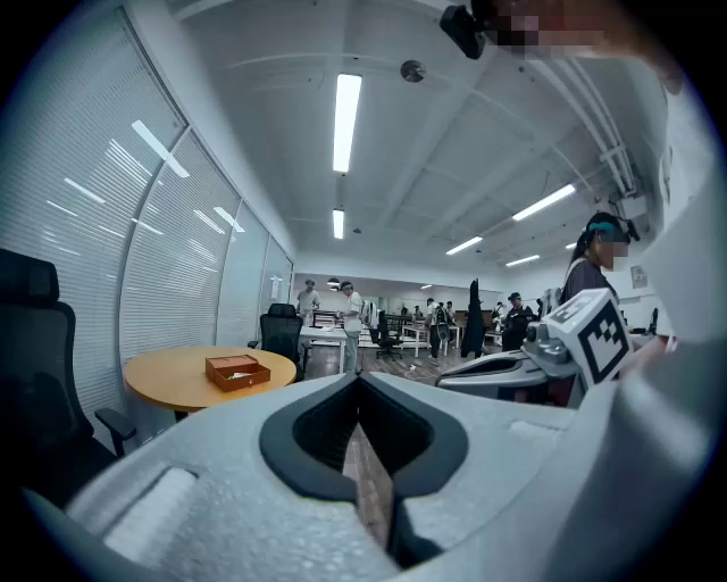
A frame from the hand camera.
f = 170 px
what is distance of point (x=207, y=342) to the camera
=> The camera is separated from point (x=207, y=342) by 137 cm.
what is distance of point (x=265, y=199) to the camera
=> The camera is separated from point (x=265, y=199) by 242 cm.
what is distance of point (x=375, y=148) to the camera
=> The camera is separated from point (x=375, y=148) by 237 cm.
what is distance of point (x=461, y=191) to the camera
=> The camera is separated from point (x=461, y=191) by 308 cm.
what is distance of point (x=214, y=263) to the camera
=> The camera is separated from point (x=214, y=263) by 145 cm.
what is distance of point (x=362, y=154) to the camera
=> The camera is separated from point (x=362, y=154) by 251 cm.
